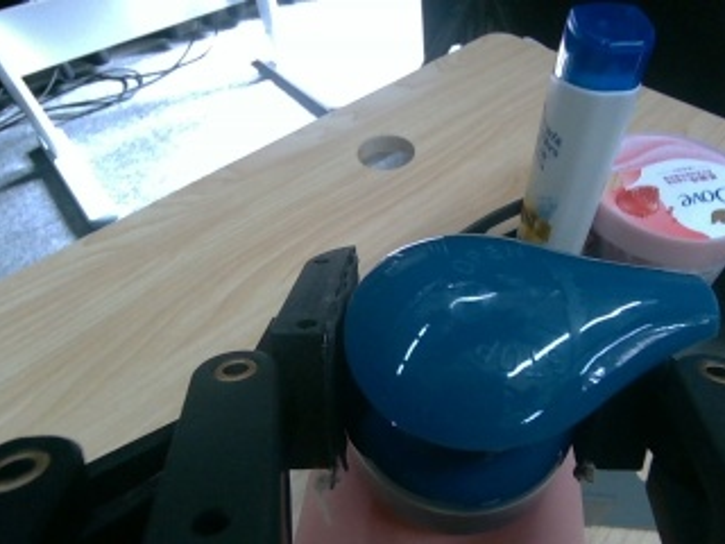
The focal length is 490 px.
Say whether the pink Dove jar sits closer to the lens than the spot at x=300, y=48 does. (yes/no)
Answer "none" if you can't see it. Yes.
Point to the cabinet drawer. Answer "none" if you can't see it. none
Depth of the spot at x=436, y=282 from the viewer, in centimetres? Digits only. 7.5
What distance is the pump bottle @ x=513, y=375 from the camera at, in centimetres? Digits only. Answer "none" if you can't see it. 6.6
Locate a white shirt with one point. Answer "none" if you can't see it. none
